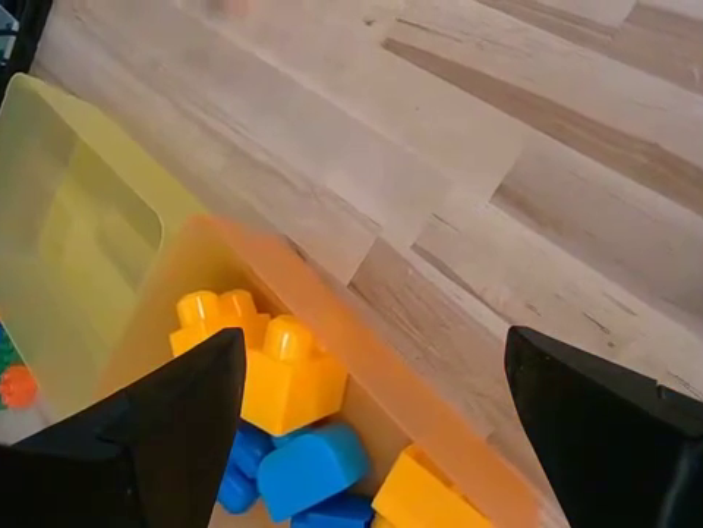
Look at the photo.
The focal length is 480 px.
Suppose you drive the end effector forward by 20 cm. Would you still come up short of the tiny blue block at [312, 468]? No.
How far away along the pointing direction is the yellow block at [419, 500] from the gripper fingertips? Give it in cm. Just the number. 8.4
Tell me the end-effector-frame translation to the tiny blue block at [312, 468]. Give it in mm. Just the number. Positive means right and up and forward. -24, -142, 111
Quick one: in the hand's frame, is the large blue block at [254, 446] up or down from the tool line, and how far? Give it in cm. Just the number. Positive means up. -15.9
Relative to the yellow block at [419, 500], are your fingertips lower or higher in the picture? Higher.
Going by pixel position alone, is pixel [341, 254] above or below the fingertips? Above.
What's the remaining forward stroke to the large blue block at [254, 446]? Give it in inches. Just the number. 5.8
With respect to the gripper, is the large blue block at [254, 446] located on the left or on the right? left
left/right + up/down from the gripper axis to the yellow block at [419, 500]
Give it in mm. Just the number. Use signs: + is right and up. 30, -137
